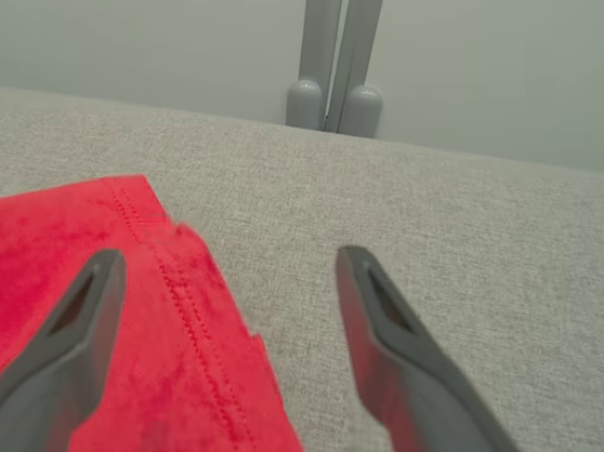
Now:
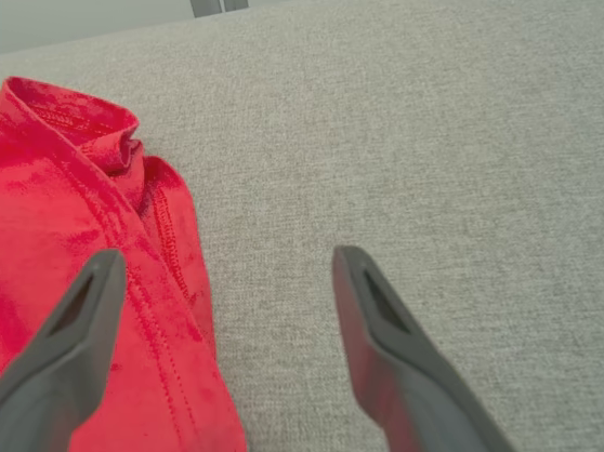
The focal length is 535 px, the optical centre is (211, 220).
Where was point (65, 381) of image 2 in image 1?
on the gripper
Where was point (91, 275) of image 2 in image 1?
on the gripper
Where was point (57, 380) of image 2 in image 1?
on the gripper
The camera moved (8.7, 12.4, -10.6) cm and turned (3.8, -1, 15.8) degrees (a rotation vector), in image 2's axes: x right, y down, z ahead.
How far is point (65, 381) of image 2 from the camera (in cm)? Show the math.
In image 1: it moves with the camera, so can't triangulate
Estimated depth ≈ 7.9 cm
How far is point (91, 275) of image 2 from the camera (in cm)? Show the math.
In image 1: it moves with the camera, so can't triangulate
Estimated depth ≈ 9.9 cm
